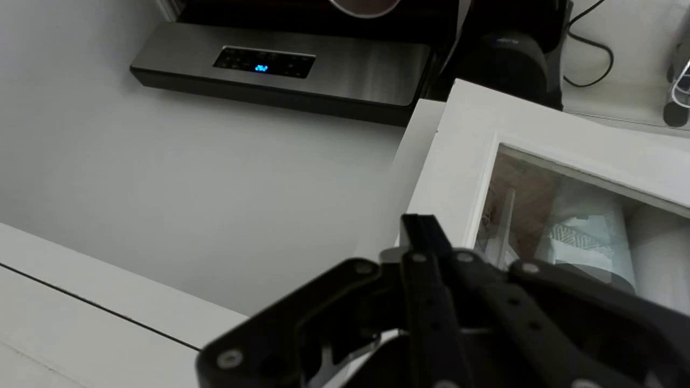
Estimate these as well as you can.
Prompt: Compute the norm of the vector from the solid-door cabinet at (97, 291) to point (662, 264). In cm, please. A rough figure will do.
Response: It comes to 54 cm.

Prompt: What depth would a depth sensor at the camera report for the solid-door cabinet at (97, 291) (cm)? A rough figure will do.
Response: 39 cm or so.

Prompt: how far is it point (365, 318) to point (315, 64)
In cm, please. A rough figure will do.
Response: Around 82 cm, point to point.

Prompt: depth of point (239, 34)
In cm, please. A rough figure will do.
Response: Around 98 cm.

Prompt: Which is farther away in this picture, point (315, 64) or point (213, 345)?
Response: point (315, 64)

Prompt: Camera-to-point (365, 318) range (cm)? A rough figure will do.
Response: It's 12 cm away.

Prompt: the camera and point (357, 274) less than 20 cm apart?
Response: Yep

